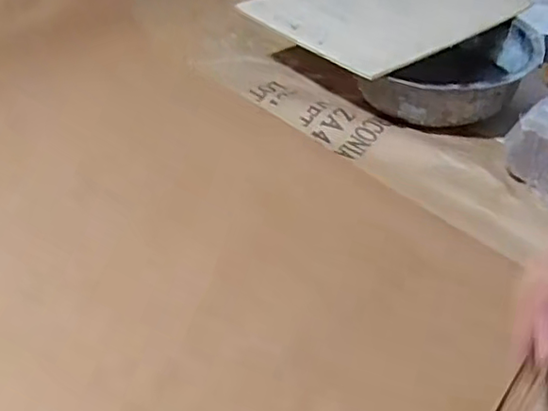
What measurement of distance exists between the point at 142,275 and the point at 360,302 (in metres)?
0.163

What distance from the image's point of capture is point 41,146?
1.811ft

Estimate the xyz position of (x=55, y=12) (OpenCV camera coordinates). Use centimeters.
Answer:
(-21.3, -18.9, 61.9)

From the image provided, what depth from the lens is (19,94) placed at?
0.564 m

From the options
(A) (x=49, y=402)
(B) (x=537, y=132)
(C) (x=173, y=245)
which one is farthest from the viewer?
(B) (x=537, y=132)

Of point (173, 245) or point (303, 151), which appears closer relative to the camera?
point (173, 245)

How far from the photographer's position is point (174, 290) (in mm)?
471

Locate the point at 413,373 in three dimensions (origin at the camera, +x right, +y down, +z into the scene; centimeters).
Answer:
(9.6, 11.5, 43.1)

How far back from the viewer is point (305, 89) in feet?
2.535

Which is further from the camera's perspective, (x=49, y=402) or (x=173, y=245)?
(x=173, y=245)

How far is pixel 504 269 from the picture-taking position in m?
0.491

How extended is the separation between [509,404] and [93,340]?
27.6 cm

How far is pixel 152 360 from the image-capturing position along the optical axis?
1.397ft

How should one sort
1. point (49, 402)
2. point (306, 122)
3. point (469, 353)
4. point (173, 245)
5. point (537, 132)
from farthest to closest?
point (306, 122), point (537, 132), point (173, 245), point (469, 353), point (49, 402)

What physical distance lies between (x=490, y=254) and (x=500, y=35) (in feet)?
1.050

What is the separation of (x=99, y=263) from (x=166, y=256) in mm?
49

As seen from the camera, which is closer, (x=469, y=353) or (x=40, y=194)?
(x=469, y=353)

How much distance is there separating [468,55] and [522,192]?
0.629ft

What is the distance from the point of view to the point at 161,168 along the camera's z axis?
1.819 ft

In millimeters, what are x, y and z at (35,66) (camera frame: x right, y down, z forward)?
(-217, -127, 581)

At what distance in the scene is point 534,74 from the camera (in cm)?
59.5

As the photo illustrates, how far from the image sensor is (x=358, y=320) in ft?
1.512

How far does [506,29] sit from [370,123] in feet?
0.654
